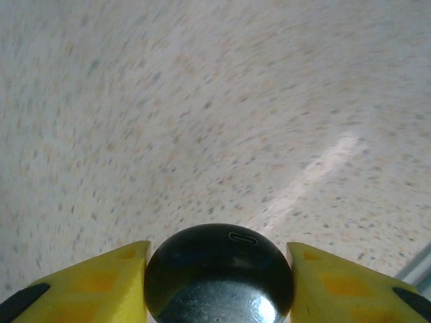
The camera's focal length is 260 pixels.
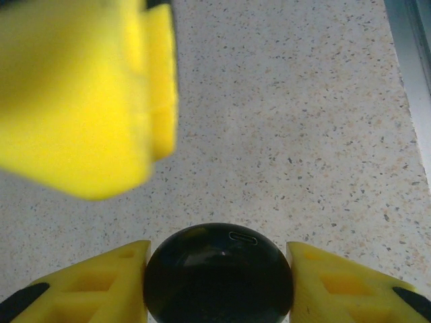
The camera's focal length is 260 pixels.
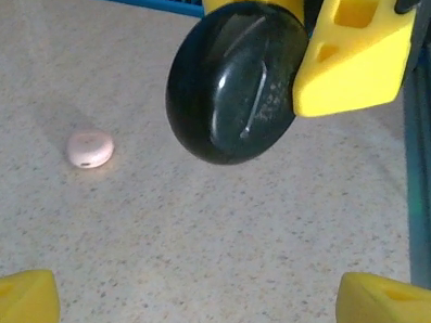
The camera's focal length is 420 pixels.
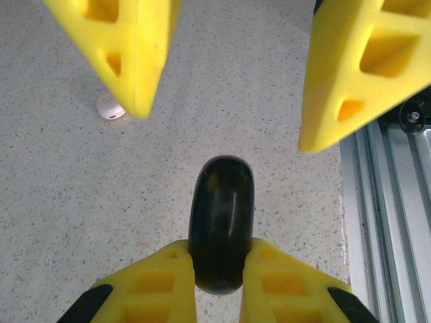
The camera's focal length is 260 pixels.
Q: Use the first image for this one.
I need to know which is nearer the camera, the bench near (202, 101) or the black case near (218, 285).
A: black case
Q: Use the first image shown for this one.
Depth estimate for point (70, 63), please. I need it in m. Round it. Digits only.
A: 0.16
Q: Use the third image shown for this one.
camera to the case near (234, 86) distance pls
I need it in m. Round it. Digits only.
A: 0.11
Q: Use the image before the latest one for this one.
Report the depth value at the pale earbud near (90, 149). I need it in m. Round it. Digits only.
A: 0.41
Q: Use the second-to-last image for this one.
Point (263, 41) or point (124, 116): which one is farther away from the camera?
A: point (124, 116)
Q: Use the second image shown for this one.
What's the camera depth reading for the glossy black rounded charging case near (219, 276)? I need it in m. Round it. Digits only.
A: 0.07
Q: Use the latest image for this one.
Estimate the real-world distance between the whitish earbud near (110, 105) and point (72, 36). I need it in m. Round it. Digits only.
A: 0.33
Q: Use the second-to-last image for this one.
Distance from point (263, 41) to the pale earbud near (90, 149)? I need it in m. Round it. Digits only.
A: 0.34
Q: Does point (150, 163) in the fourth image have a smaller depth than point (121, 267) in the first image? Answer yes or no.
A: No
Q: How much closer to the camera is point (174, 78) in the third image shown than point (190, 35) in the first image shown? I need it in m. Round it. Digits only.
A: 0.06
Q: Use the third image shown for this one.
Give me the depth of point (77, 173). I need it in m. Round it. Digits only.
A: 0.41
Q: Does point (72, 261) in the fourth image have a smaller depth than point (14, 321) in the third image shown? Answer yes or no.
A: No
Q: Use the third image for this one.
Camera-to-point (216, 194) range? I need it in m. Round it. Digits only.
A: 0.41
